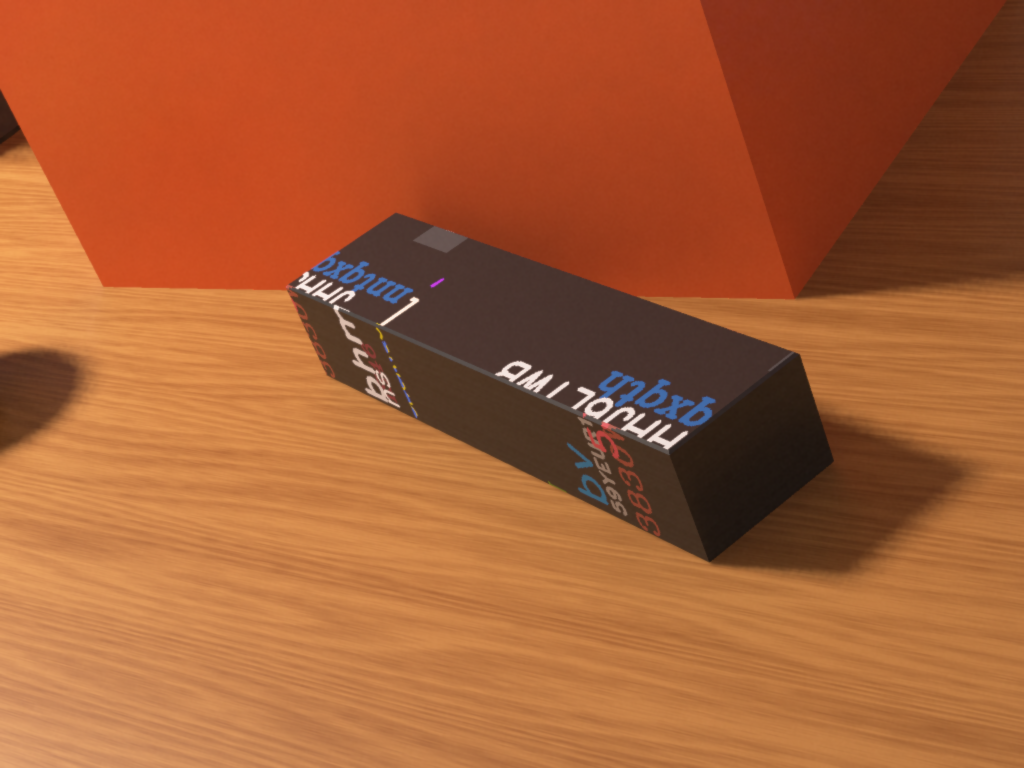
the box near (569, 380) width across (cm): 5.7
